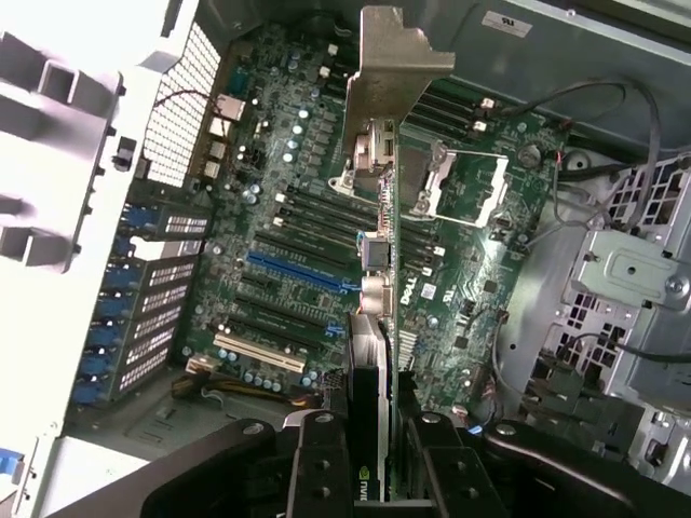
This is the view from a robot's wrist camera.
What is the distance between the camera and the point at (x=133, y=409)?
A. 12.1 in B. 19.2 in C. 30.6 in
A. 12.1 in
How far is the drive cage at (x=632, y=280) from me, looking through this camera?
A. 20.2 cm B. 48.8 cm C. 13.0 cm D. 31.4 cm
D. 31.4 cm
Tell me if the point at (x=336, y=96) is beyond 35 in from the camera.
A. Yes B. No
B. No
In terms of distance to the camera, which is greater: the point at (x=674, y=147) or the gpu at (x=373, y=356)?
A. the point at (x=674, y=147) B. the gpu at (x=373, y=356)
A. the point at (x=674, y=147)
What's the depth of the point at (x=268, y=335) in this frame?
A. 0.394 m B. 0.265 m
A. 0.394 m
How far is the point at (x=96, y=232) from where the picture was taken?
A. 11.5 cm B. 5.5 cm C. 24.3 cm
C. 24.3 cm
